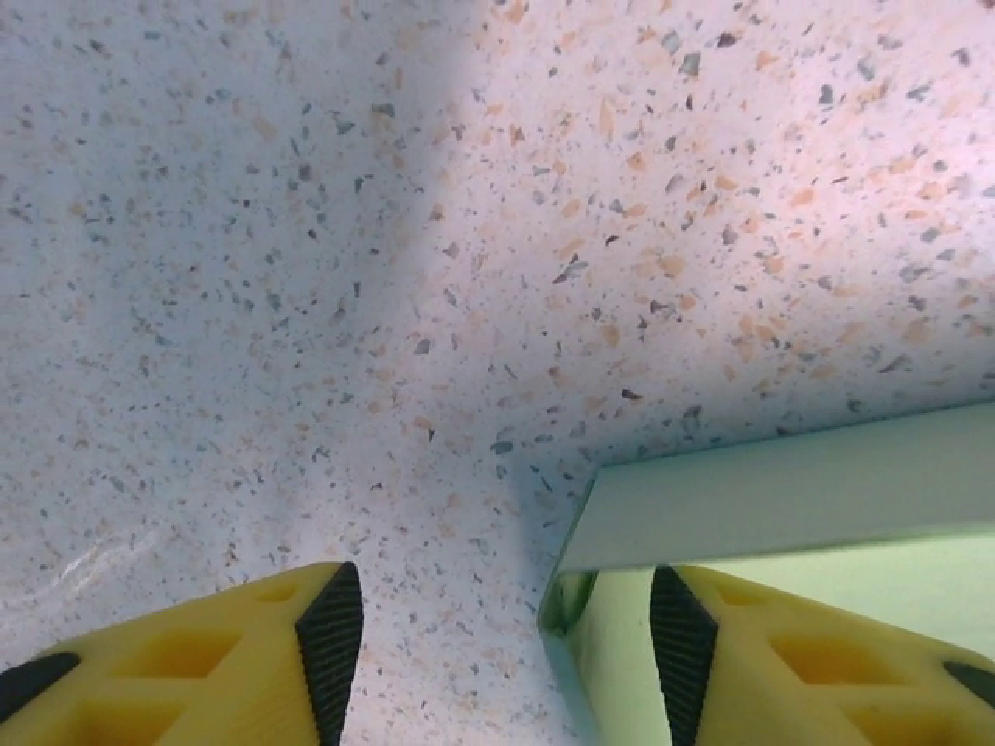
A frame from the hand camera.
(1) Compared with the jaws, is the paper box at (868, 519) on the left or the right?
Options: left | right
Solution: right
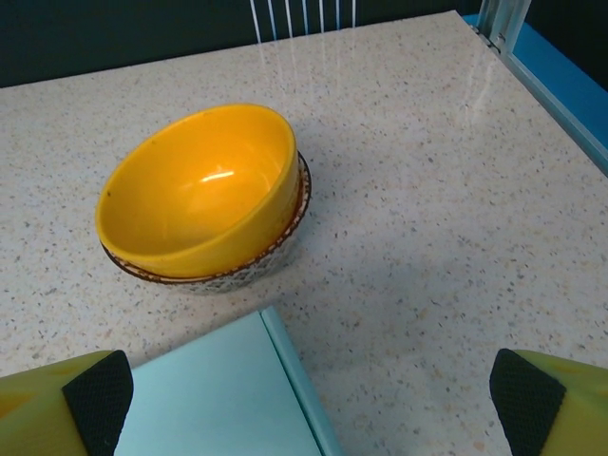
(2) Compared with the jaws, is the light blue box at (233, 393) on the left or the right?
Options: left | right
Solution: left
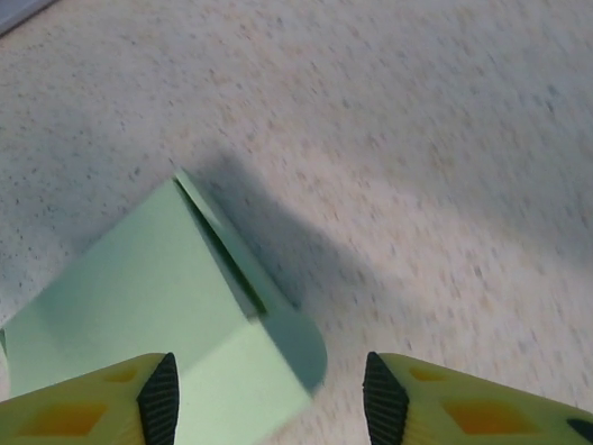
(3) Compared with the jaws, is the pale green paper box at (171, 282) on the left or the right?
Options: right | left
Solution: left
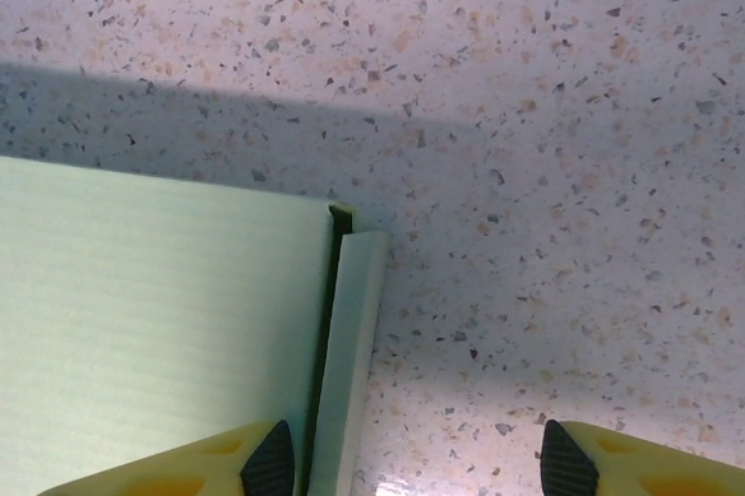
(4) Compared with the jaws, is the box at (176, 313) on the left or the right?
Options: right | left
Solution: left
